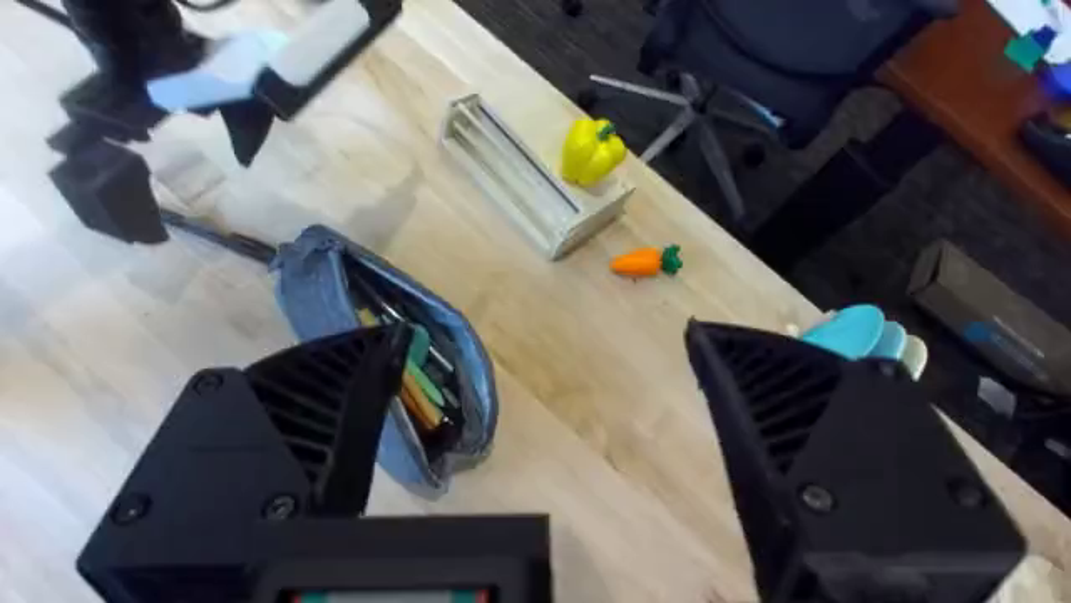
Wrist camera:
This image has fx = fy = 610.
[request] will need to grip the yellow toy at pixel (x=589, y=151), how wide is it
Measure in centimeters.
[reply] About 6.2 centimeters
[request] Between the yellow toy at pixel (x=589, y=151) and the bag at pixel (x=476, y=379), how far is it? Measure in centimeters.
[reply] About 24.2 centimeters
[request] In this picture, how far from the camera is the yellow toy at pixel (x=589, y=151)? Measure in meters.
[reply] About 0.574 meters
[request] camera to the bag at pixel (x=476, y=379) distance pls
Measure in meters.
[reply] About 0.477 meters
